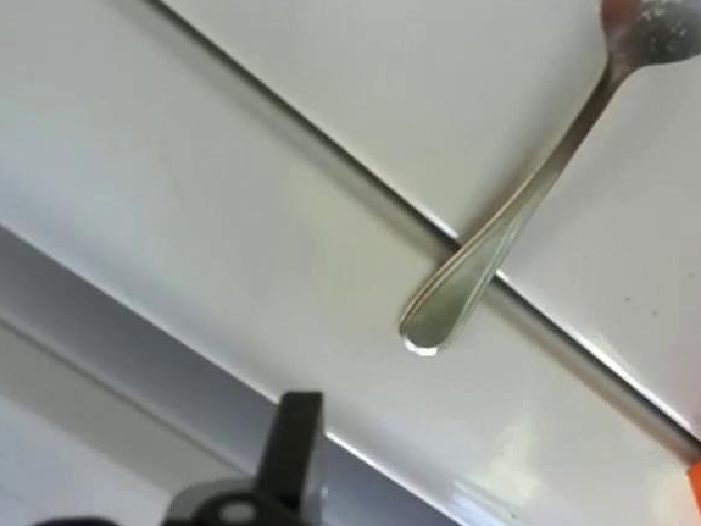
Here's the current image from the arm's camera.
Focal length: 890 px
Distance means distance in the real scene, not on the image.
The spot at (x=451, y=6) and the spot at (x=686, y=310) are 4.9 in apart.
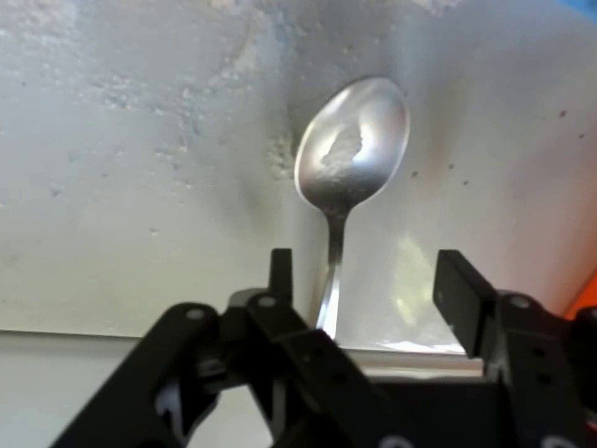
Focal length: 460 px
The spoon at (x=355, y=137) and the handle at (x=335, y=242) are 1.7 in apart.
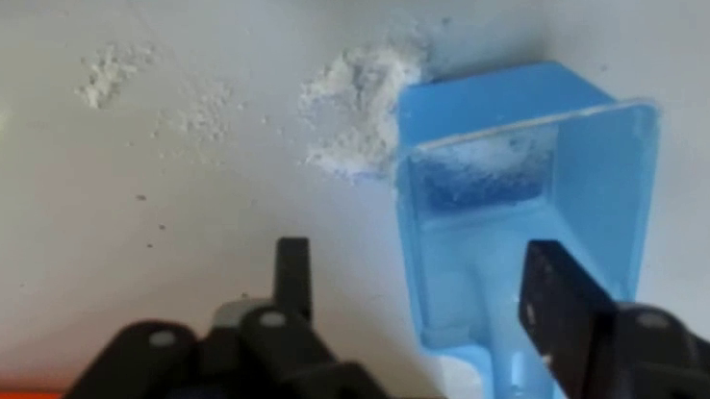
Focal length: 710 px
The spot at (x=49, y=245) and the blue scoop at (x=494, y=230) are 5.9 in apart.
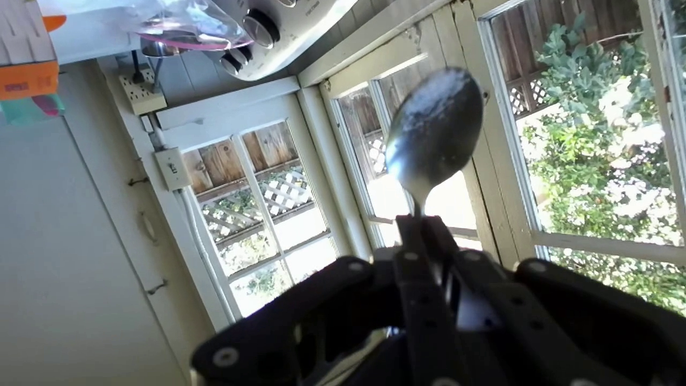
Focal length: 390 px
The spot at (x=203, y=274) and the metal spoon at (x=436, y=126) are 46.0 in apart.
